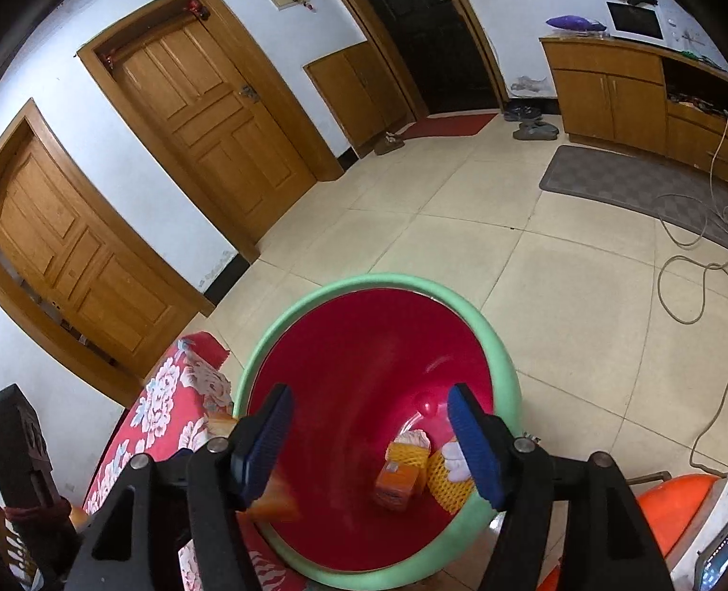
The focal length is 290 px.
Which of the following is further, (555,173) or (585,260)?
(555,173)

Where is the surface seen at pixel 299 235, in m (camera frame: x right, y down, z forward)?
(-0.385, -0.362, 1.707)

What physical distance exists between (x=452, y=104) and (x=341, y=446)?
8.472 ft

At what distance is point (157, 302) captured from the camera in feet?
5.332

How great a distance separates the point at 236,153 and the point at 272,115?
0.410 m

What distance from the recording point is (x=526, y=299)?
2.417 ft

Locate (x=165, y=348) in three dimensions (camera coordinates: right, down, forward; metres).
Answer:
(-1.443, 0.361, 1.736)

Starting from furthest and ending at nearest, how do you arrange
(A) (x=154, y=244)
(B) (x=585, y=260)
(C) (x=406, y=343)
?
(A) (x=154, y=244)
(B) (x=585, y=260)
(C) (x=406, y=343)

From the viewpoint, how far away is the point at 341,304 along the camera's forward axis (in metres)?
0.267

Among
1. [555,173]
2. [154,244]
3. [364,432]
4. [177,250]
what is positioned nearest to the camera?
[364,432]

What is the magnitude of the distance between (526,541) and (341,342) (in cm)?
26.1

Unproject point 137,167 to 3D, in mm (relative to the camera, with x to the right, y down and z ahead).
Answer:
(-1262, -738, 1146)

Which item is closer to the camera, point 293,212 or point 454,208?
point 454,208

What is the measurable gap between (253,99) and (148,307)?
1638 millimetres

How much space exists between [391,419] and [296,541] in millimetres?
231

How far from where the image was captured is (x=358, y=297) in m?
0.258

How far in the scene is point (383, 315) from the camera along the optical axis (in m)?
0.265

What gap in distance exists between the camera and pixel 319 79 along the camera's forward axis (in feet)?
5.445

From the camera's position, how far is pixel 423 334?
0.269 m

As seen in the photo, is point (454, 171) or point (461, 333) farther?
point (454, 171)

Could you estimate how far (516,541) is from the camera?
40 mm

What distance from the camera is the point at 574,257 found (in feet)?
2.389

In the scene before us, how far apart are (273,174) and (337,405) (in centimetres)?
203.7
